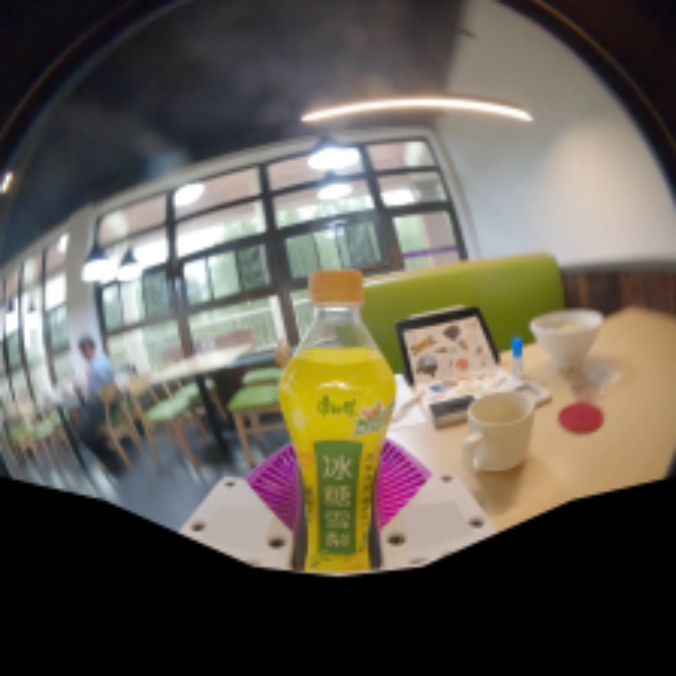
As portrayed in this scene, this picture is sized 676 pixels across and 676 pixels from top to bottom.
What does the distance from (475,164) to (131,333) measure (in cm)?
465.2

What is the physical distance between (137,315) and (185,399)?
170.0 cm

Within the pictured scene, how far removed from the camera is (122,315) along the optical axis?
2.600 metres

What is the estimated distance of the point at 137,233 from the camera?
101.01 inches

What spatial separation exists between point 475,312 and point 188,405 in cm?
222.3

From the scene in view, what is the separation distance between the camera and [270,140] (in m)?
2.561

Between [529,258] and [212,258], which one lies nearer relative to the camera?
[529,258]

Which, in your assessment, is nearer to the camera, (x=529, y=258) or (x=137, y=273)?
(x=529, y=258)

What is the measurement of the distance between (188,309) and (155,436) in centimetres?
163.5

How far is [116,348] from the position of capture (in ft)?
8.637

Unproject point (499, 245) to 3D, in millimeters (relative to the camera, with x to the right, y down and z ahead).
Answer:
(1647, -934, 2235)

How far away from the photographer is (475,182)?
2239 mm

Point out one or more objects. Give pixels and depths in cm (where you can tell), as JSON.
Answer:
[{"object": "worktop", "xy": [620, 378]}, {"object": "white cup", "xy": [499, 430], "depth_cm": 22.1}, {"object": "capped yellow bottle", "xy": [333, 424]}]

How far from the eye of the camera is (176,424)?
1649mm

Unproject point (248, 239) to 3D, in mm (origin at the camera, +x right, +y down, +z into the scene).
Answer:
(-1094, -1165, 2903)

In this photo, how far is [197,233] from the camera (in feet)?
9.202

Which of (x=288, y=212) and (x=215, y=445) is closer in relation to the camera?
(x=215, y=445)

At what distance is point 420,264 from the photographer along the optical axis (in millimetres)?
3041
